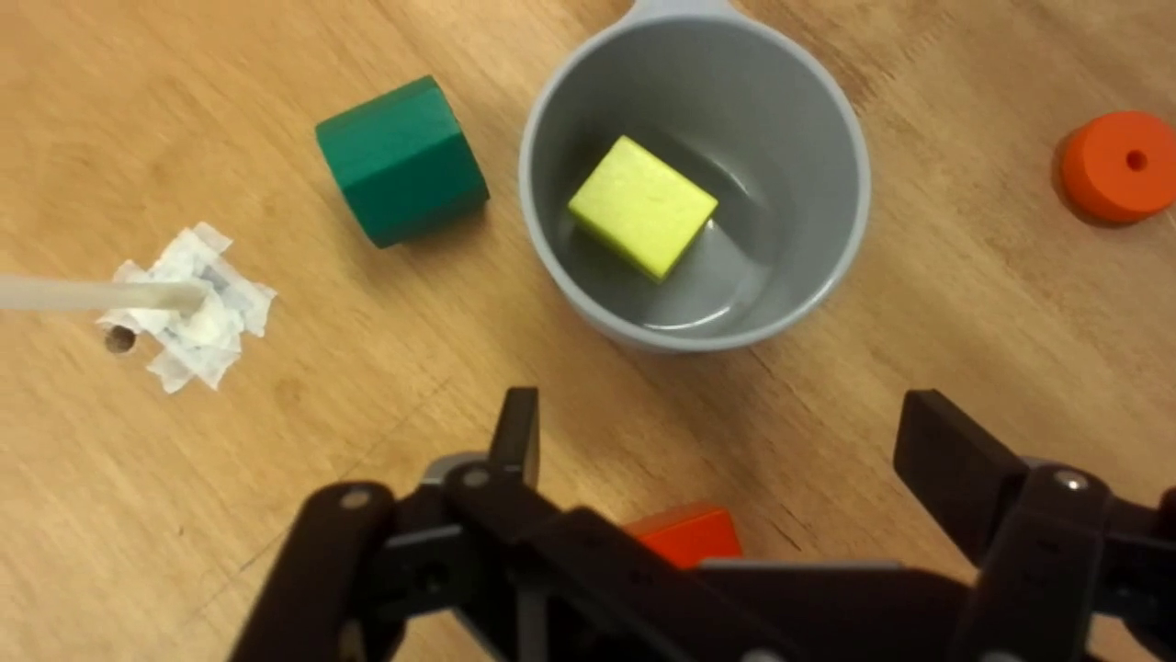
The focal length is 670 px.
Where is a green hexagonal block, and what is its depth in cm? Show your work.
Pixel: (404, 165)
Edges: (372, 99), (433, 231)
Span in the image = √((433 − 372)² + (231 − 99)²) = 145 px
Physical span ≈ 4.0 cm
Distance = focal length × physical span ÷ span in the image = 670 × 4.0 ÷ 145 = 18.5 cm
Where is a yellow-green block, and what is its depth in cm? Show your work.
Pixel: (643, 204)
Edges: (590, 173), (691, 244)
Span in the image = √((691 − 590)² + (244 − 173)²) = 123 px
Physical span ≈ 3.4 cm
Distance = focal length × physical span ÷ span in the image = 670 × 3.4 ÷ 123 = 18.5 cm
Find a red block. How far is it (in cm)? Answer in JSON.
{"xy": [692, 536], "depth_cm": 17.7}
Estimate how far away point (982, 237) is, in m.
0.224
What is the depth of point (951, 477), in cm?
13.7
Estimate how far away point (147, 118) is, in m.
0.221
